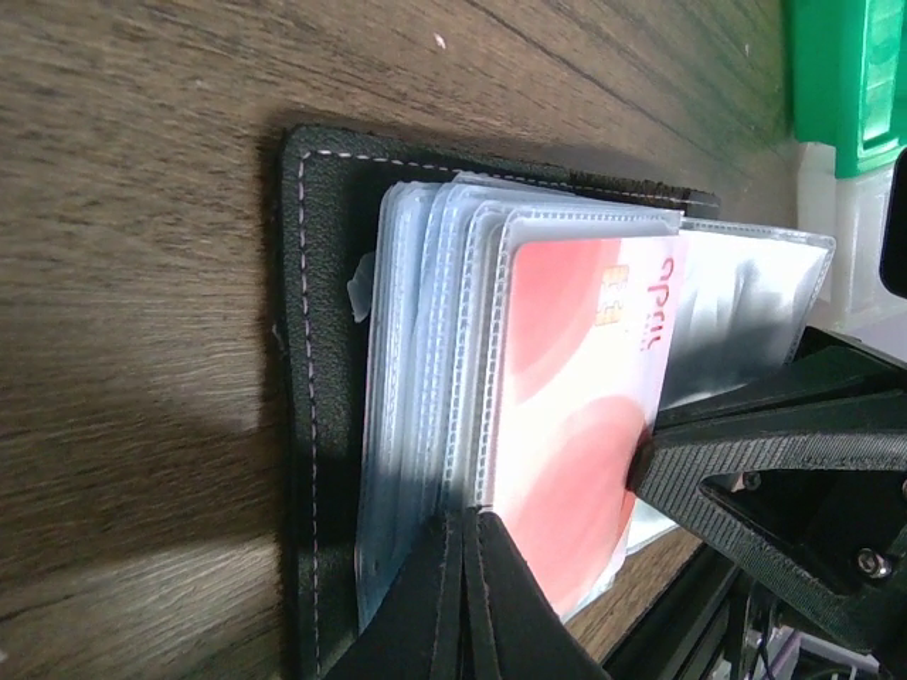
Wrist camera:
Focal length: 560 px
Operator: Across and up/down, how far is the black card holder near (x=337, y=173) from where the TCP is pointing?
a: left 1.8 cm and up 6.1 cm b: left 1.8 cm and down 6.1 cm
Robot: a
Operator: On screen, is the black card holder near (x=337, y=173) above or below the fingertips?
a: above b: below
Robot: a
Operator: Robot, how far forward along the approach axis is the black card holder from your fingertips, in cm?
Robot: 0.9 cm
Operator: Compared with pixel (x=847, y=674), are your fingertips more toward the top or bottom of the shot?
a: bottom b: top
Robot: b
